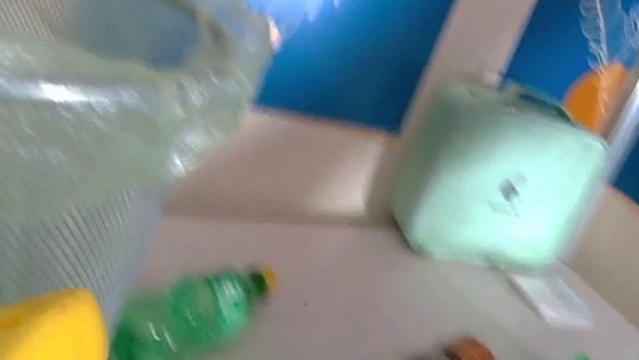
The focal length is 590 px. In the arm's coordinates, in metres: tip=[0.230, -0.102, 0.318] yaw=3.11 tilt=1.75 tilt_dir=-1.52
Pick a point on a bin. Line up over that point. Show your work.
Bin: at (29, 130)
Where the gripper would land: below the image
Error right in the image ≈ -0.111 m
Error up in the image ≈ 0.098 m
Image right, in the arm's axes = (cos(yaw), sin(yaw)) = (cos(3.11), sin(3.11)) = (-1.000, 0.032)
Image up, in the arm's axes = (-sin(yaw), cos(yaw)) = (-0.032, -1.000)
Move = error right × image right + error up × image up = -0.111 × (-1.000, 0.032) + 0.098 × (-0.032, -1.000) = (0.108, -0.102) m
Goal = tip + move = (0.230, -0.102) + (0.108, -0.102) = (0.338, -0.204) m
Length of the move = √(0.108² + (-0.102)²) = 0.149 m
Lined up already (within 0.02 m)? 0.149 ≥ 0.02, so no
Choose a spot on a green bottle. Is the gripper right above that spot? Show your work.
Green bottle: at (184, 317)
Where the gripper would land: below the image
Error right in the image ≈ -0.071 m
Error up in the image ≈ 0.301 m
Image right, in the arm's axes = (cos(yaw), sin(yaw)) = (cos(3.11), sin(3.11)) = (-1.000, 0.032)
Image up, in the arm's axes = (-sin(yaw), cos(yaw)) = (-0.032, -1.000)
Move = error right × image right + error up × image up = -0.071 × (-1.000, 0.032) + 0.301 × (-0.032, -1.000) = (0.061, -0.303) m
Goal = tip + move = (0.230, -0.102) + (0.061, -0.303) = (0.291, -0.405) m
Length of the move = √(0.061² + (-0.303)²) = 0.309 m
Lined up (within 0.02 m)? 0.309 ≥ 0.02, so no
